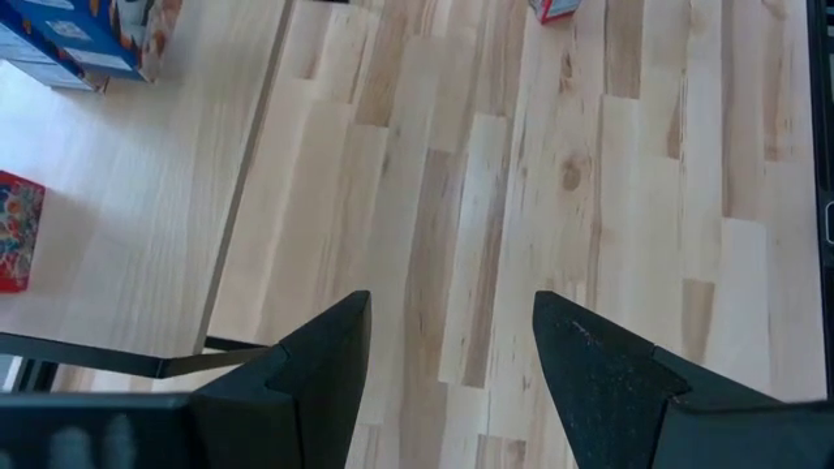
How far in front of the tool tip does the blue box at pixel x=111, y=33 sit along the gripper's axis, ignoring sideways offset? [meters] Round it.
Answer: 0.17
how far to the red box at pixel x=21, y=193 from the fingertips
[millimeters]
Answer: 315
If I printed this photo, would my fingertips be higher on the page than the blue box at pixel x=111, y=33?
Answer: no
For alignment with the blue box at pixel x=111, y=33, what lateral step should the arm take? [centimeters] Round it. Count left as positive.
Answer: 19
